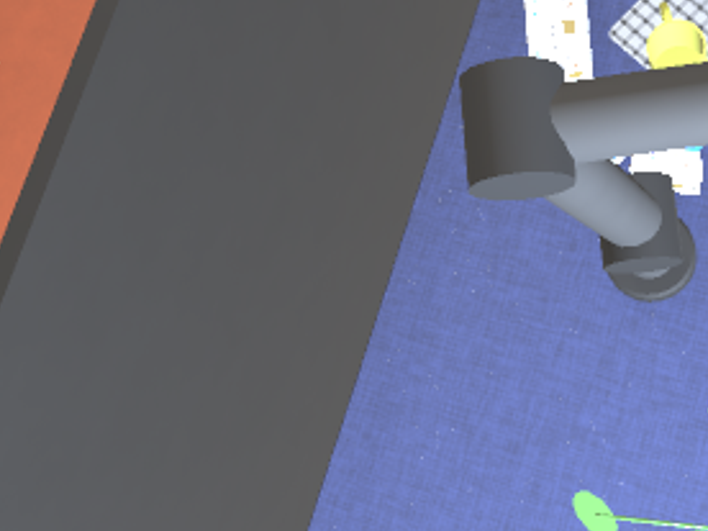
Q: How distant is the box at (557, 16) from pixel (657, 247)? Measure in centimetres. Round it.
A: It comes to 36 centimeters.
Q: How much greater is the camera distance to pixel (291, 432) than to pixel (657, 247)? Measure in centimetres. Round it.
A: It's 45 centimeters farther away.
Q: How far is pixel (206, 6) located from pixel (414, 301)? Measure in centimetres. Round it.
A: I'd say 50 centimeters.
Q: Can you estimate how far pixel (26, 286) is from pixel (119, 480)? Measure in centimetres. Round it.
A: Close to 31 centimeters.
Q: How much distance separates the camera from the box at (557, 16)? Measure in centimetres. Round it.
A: I'd say 142 centimeters.
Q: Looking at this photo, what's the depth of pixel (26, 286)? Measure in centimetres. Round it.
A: Roughly 101 centimeters.
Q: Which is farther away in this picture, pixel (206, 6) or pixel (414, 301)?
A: Pixel (414, 301) is the more distant one.
